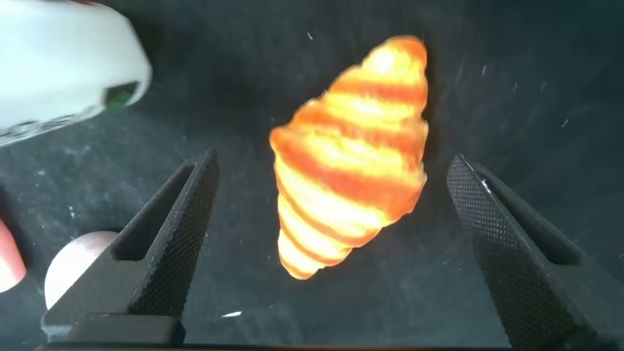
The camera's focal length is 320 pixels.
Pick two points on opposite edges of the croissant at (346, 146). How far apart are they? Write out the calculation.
Actual size ≈ 7.6 cm
Endpoints: (312, 99), (400, 218)
Apparent size = √((400 - 312)² + (218 - 99)²) = 148 px
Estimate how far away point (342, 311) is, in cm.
24.2
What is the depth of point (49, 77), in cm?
12.4
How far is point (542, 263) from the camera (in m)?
0.077
